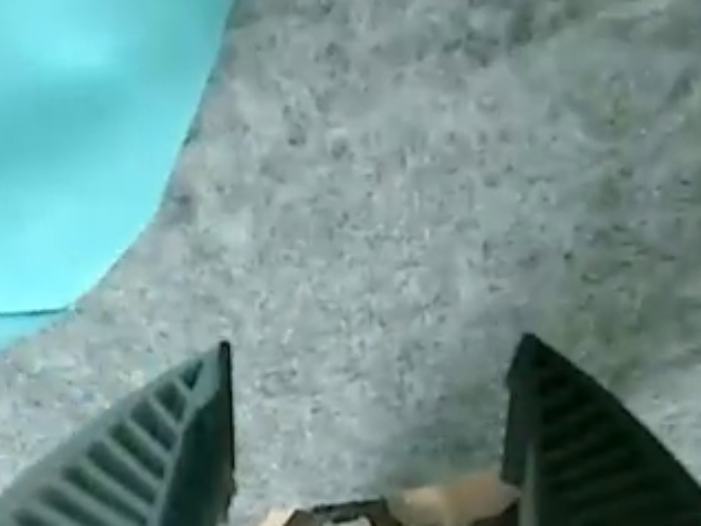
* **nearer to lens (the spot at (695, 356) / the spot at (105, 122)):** The spot at (105, 122).
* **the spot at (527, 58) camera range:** 155 mm.
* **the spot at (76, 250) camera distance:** 147 mm.
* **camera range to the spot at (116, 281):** 170 mm.
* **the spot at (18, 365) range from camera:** 181 mm.
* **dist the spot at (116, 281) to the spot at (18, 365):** 28 mm.
